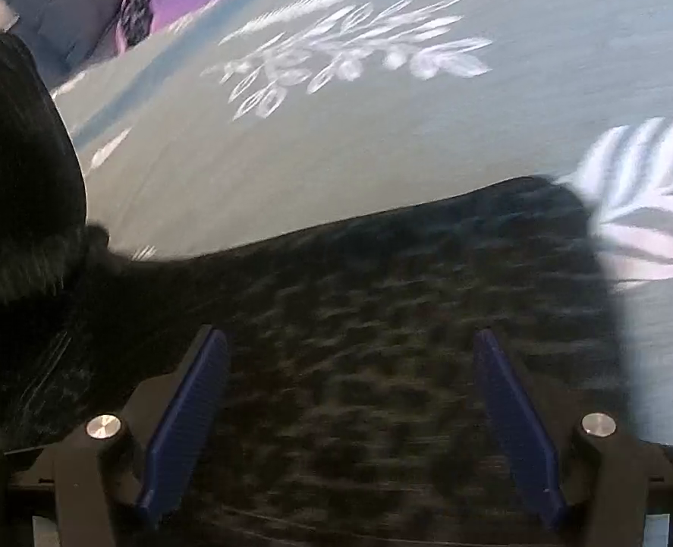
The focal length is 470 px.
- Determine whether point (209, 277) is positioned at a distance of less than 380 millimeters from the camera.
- Yes.
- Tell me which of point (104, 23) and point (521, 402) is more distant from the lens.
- The farther one is point (104, 23).
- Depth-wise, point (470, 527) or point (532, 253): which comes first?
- That would be point (470, 527).
